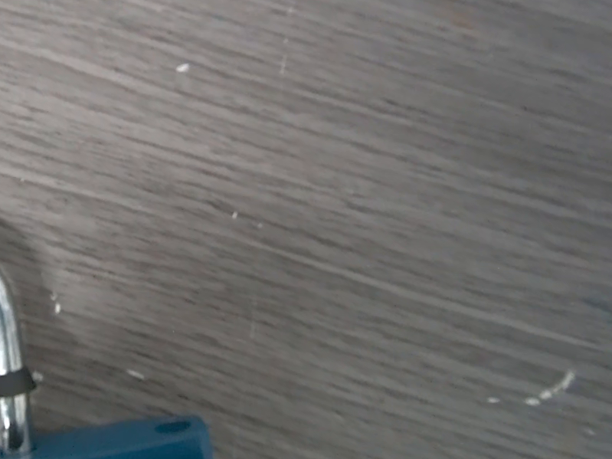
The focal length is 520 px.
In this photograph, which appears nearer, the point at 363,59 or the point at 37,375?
the point at 37,375

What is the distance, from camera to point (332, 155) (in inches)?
4.95

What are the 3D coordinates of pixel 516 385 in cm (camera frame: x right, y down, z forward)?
(4.1, 3.1, 13.7)

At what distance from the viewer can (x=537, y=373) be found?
5.48 inches

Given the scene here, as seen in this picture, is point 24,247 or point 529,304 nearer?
point 24,247

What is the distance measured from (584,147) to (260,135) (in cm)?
7.2

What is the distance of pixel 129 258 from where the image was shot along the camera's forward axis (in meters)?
0.109

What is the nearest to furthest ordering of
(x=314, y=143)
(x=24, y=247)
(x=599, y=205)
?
1. (x=24, y=247)
2. (x=314, y=143)
3. (x=599, y=205)

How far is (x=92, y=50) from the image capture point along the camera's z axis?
0.107 meters

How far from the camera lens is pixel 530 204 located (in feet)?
0.461

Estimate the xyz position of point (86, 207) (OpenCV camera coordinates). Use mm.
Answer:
(-47, -4, 106)

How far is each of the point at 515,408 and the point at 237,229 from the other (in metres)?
0.068

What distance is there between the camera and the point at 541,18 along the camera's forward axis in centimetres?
14.4

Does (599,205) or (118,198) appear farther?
(599,205)

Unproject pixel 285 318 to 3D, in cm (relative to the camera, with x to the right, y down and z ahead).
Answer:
(-0.5, 1.8, 12.0)

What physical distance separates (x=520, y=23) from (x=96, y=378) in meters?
0.122

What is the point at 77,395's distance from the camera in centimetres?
10.4

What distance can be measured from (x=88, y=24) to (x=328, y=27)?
0.181 ft

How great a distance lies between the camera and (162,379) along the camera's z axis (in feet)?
0.362

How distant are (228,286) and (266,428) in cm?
2.9

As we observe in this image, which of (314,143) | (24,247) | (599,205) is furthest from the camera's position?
(599,205)

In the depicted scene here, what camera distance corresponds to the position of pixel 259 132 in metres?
0.120

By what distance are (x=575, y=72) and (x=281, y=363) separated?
9.1cm
